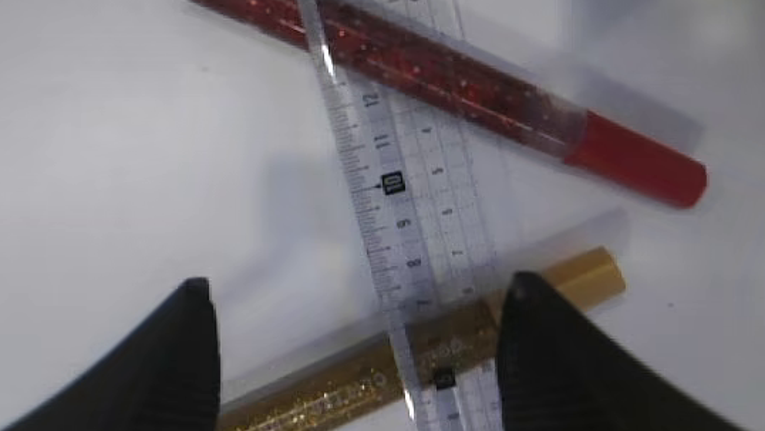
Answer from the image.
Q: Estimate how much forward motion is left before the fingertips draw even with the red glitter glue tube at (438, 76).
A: 0.054 meters
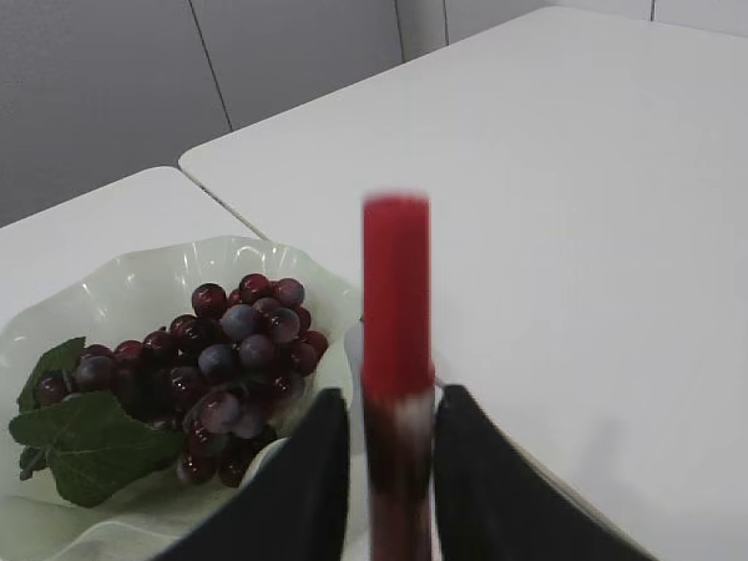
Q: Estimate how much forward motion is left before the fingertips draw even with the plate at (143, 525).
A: 0.090 meters
